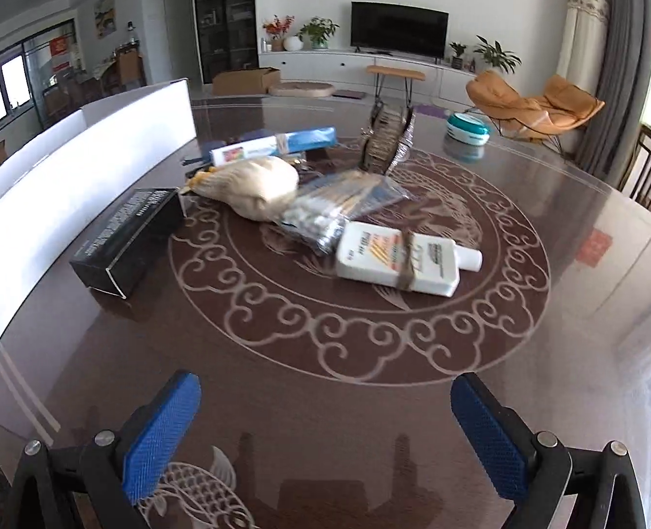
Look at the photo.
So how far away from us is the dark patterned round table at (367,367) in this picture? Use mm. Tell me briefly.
Maybe 165 millimeters.

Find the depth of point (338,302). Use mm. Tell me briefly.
I'd estimate 198 millimeters.

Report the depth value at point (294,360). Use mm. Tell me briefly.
It's 168 millimeters away.

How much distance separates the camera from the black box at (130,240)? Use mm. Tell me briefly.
191 millimeters or so.

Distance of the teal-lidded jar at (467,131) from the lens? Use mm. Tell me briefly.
Close to 400 millimeters.

